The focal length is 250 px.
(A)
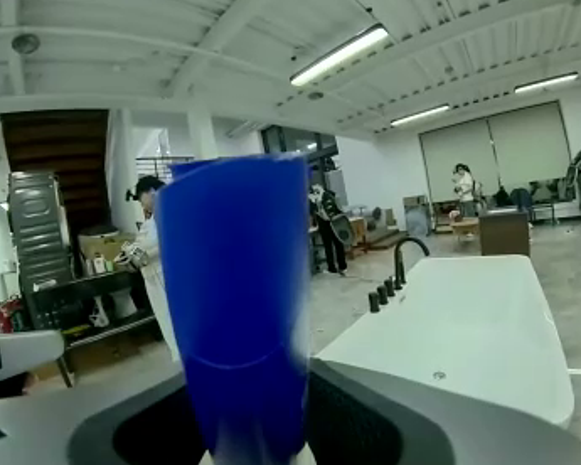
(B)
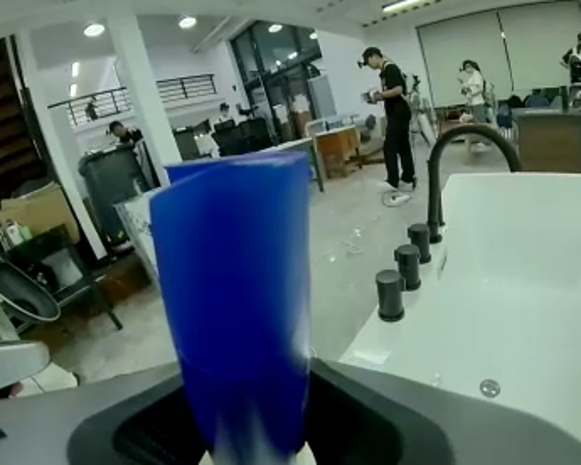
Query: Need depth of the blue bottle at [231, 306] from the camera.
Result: 0.06 m
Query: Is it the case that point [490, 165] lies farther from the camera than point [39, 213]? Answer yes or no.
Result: yes
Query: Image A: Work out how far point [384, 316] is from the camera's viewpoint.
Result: 1.08 m
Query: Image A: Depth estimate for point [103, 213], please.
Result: 3.47 m
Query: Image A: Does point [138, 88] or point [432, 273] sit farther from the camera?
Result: point [138, 88]
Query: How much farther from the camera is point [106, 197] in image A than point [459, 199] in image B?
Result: 2.53 m
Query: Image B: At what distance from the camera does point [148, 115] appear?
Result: 1.98 m
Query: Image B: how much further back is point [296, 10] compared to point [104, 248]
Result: 1.30 m
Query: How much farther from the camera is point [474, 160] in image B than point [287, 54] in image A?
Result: 0.64 m
